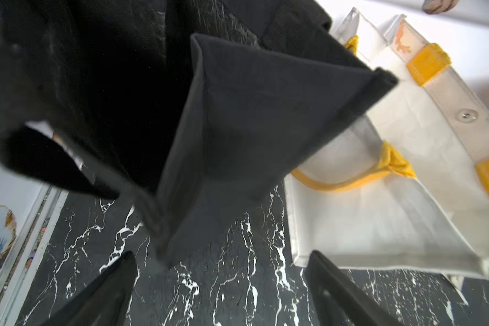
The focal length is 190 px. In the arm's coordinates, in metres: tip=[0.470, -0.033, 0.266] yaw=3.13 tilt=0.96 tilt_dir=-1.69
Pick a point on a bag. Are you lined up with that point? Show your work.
Bag: pixel (398, 208)
Spot straight below the gripper: (200, 260)
Gap right in the picture ≈ 0.175 m
Gap up in the picture ≈ 0.041 m
Picture right, in the arm's axes = (cos(yaw), sin(yaw)) = (cos(3.13), sin(3.13)) = (-1.000, 0.012)
Picture up, in the arm's axes = (-sin(yaw), cos(yaw)) = (-0.012, -1.000)
Move = gap right · picture right + gap up · picture up = 0.175 · (-1.000, 0.012) + 0.041 · (-0.012, -1.000) = (-0.175, -0.039) m
Target = tip + move = (0.470, -0.033) + (-0.175, -0.039) = (0.295, -0.072) m
Distance to move = √((-0.175)² + (-0.039)²) = 0.179 m
Lined up (within 0.02 m)? 0.179 ≥ 0.02, so no
